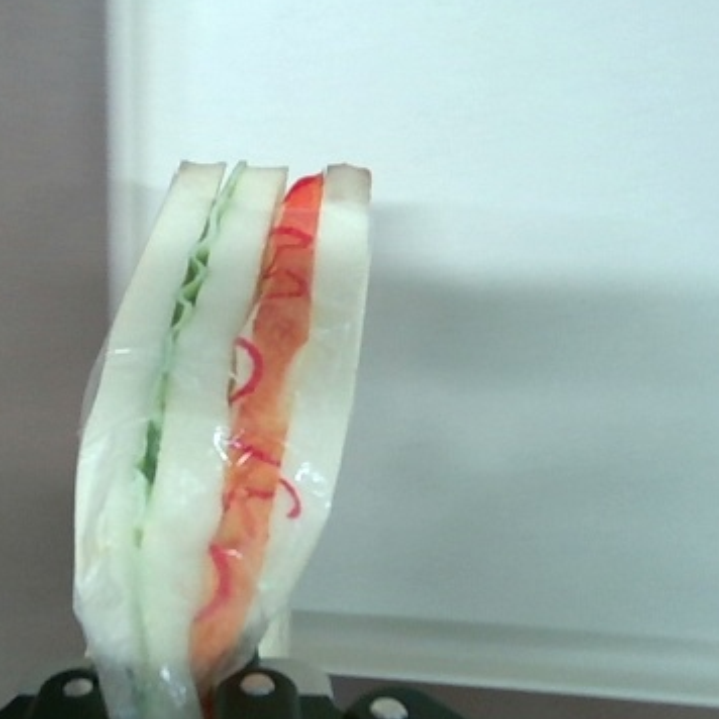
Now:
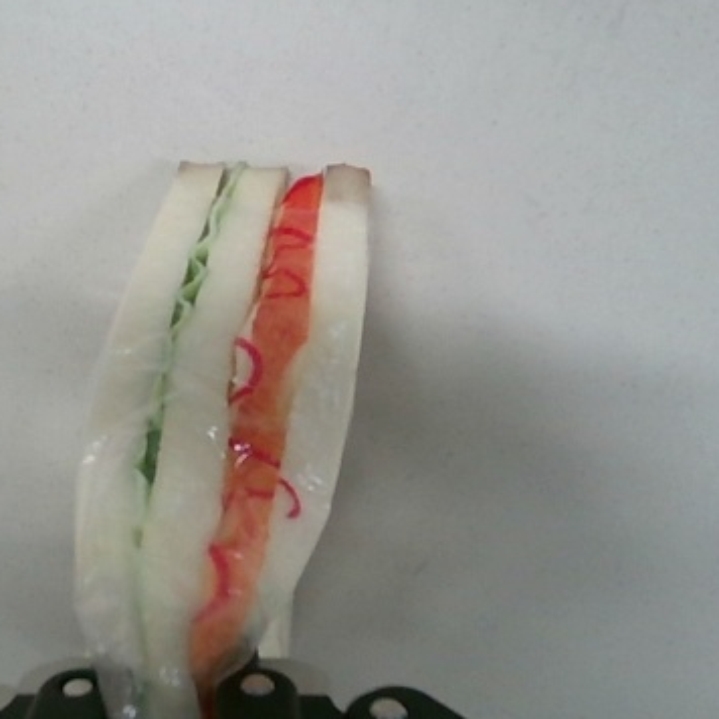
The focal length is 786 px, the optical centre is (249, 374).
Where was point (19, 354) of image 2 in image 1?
[461, 333]
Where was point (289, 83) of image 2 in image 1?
[686, 52]
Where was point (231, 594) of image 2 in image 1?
moved
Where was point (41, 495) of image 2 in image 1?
[488, 450]
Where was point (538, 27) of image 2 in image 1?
out of view
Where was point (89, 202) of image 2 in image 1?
[514, 192]
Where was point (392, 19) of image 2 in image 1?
out of view
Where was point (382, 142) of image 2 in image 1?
out of view
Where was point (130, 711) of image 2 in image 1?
moved
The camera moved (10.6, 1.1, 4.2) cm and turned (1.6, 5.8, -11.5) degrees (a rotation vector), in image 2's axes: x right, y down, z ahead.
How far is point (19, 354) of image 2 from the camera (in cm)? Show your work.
Match in image 1: (461, 333)
Lens distortion: small
With the camera's turn undone = (461, 333) rotated by (-1.6, -5.8, 11.5) degrees = (380, 390)
Shift in x = 380 - 19 = 361 px
Pixels from centre = 380 - 249 = 131 px
Depth = (focal length · move right - pixels from centre · move ahead) / shift = (786 · 10.6 - 131 · 4.2) / 361 = (8331.6 - 550.2) / 361 = 7781.4 / 361 = 21.6 cm
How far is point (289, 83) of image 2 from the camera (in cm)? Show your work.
Match in image 1: (686, 52)
Lens distortion: small
With the camera's turn undone = (686, 52) rotated by (-1.6, -5.8, 11.5) degrees = (633, 173)
Shift in x = 633 - 289 = 344 px
Pixels from centre = 633 - 249 = 384 px
Depth = (focal length · move right - pixels from centre · move ahead) / shift = (786 · 10.6 - 384 · 4.2) / 344 = (8331.6 - 1612.8) / 344 = 6718.8 / 344 = 19.5 cm
